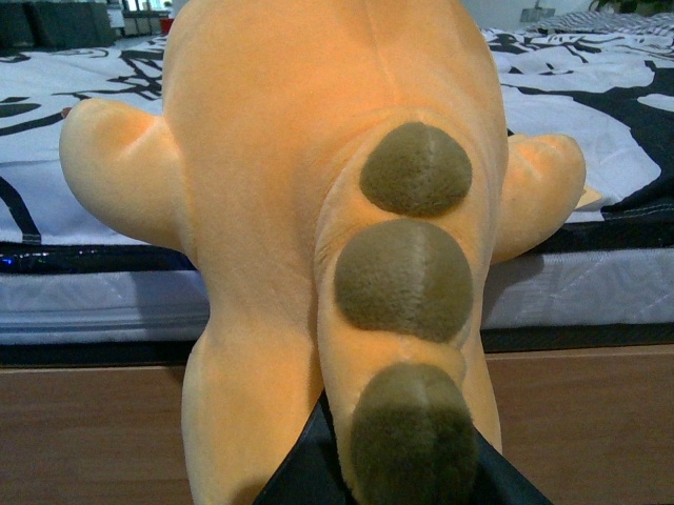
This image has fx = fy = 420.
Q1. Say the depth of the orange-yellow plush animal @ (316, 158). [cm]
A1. roughly 8.8 cm

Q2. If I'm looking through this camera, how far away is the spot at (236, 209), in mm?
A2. roughly 103 mm

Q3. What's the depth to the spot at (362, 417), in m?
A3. roughly 0.060 m

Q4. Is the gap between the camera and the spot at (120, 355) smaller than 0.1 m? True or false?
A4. false

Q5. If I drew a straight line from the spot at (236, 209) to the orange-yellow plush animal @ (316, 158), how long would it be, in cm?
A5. roughly 2.7 cm

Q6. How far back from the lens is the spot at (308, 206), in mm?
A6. roughly 89 mm

